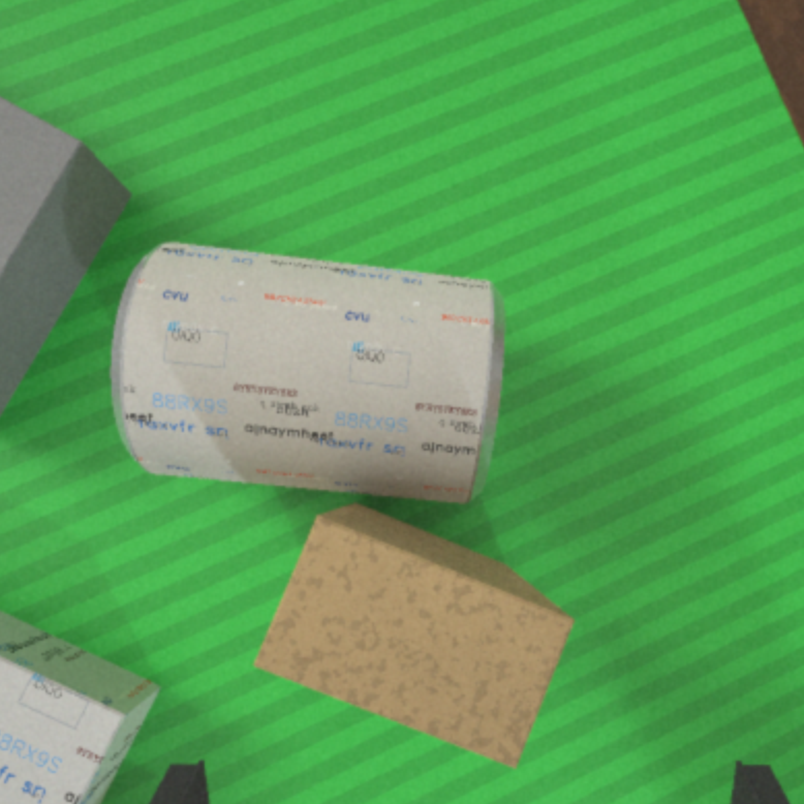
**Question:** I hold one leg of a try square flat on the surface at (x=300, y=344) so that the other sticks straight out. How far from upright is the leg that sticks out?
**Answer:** Approx. 6°.

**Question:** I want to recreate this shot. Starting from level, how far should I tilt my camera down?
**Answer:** Approx. 83°.

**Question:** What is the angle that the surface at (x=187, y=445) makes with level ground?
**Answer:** Approx. 49°.

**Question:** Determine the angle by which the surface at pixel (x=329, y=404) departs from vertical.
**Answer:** Approx. 70°.

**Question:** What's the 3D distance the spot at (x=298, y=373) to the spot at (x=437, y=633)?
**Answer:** Approx. 3.4 inches.

